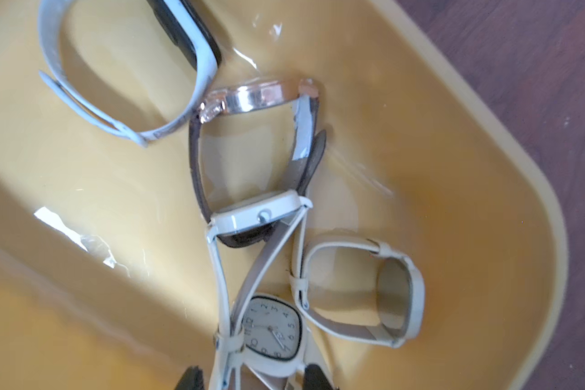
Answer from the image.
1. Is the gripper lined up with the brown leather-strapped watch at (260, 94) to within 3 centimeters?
No
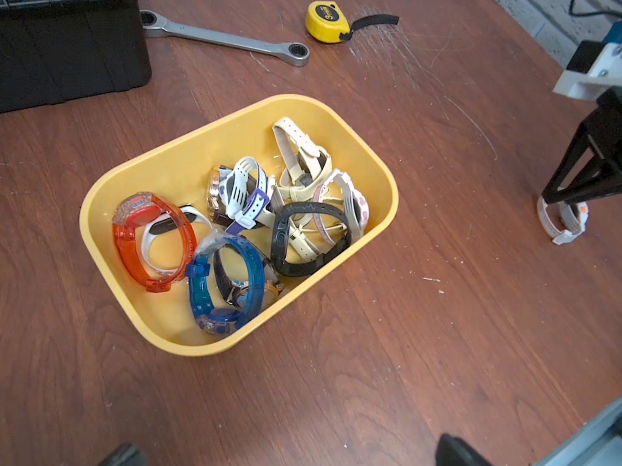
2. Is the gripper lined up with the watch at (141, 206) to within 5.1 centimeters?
No
